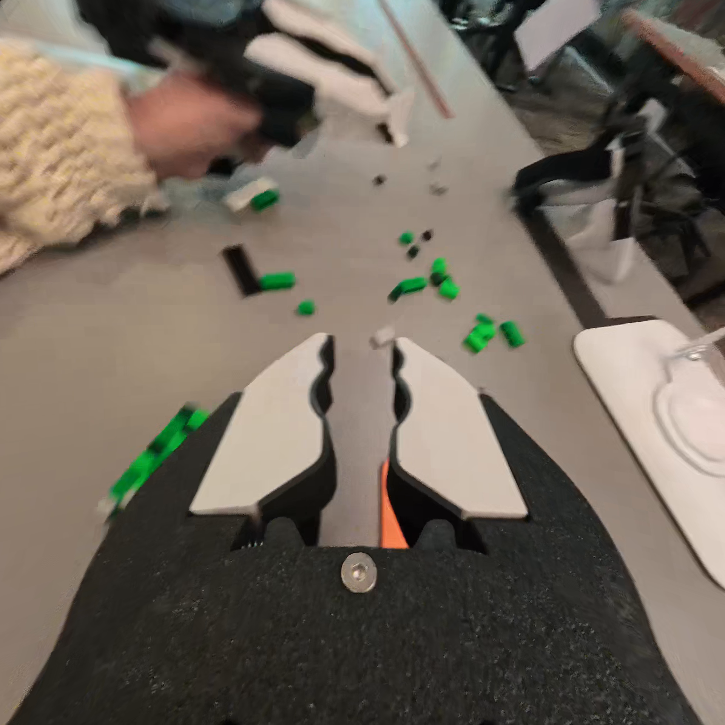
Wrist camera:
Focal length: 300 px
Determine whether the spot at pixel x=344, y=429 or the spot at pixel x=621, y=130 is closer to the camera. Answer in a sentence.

Comparing how far the spot at pixel x=344, y=429 and the spot at pixel x=621, y=130 are from the camera, the nearer is the spot at pixel x=344, y=429.

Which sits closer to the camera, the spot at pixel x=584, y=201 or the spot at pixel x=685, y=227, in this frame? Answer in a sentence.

Between the spot at pixel x=584, y=201 and the spot at pixel x=685, y=227, the lens is nearest to the spot at pixel x=584, y=201.

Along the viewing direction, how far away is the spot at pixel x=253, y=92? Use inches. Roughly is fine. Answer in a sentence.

The camera sees the spot at pixel x=253, y=92 at a depth of 7 inches.

